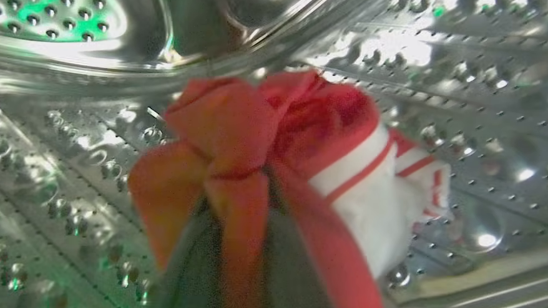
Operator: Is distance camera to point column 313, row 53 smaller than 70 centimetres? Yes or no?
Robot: Yes.
